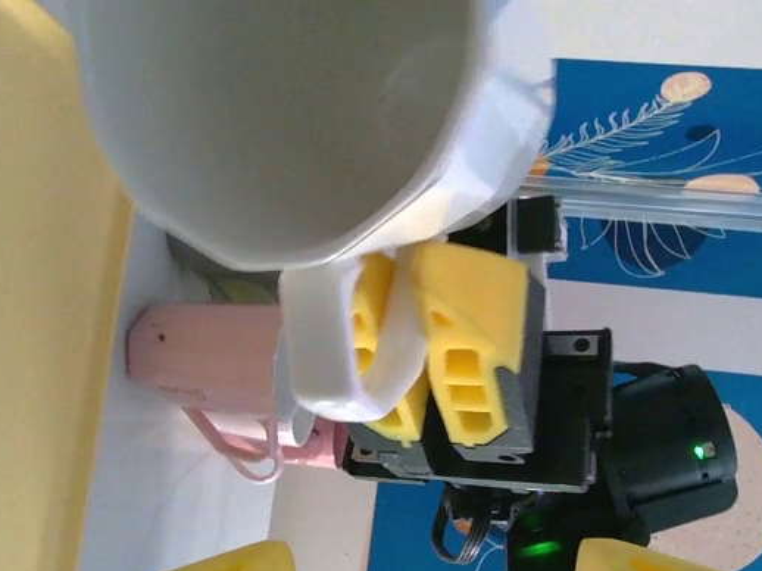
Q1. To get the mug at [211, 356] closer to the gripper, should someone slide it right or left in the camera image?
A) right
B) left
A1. A

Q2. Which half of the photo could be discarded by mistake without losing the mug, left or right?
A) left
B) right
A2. B

